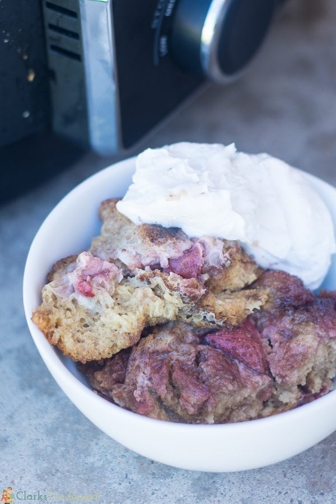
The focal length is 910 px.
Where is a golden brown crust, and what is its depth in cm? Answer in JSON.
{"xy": [133, 311], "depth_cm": 33.4}
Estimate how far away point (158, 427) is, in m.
0.310
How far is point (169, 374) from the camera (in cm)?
32.7
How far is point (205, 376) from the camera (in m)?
0.325
